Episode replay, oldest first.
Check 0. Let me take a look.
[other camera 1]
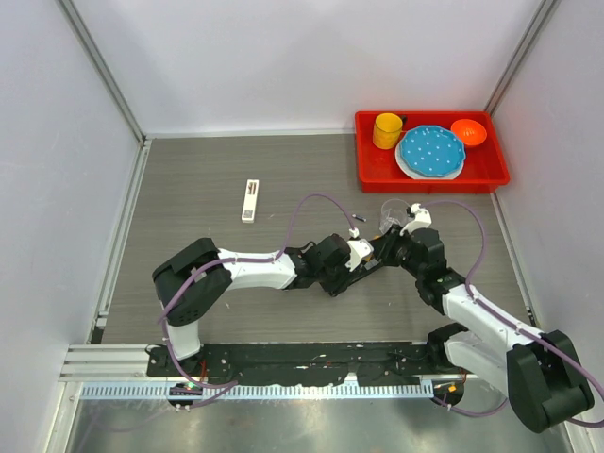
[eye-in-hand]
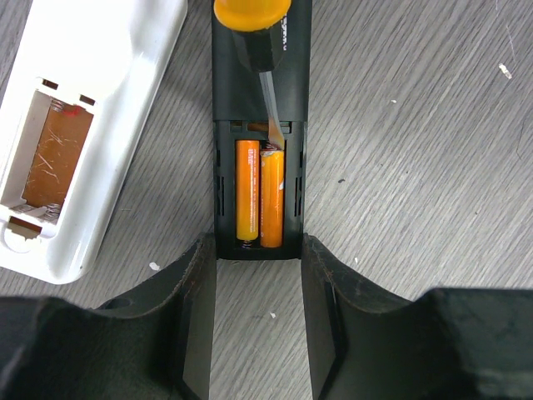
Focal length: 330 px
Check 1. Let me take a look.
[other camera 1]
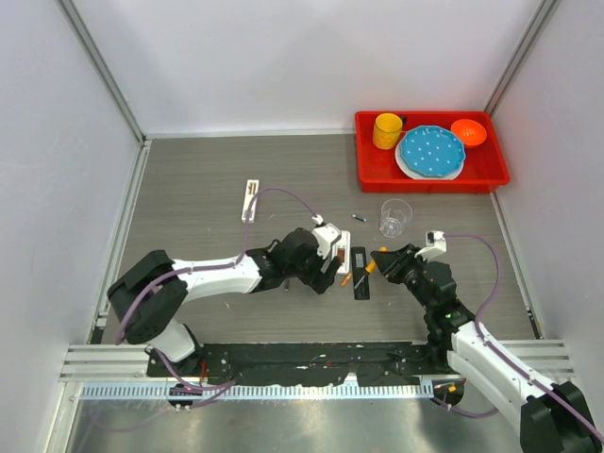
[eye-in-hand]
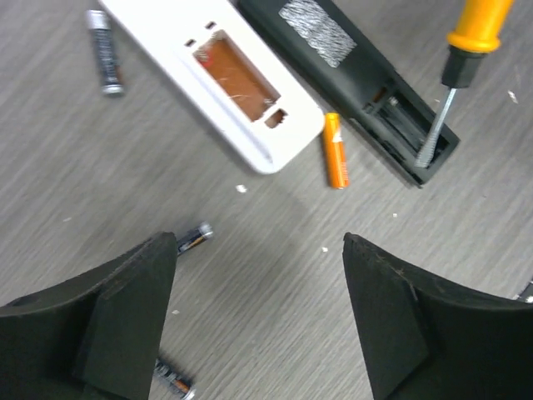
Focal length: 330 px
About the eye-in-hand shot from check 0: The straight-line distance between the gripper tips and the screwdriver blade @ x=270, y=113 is 5.7 cm.
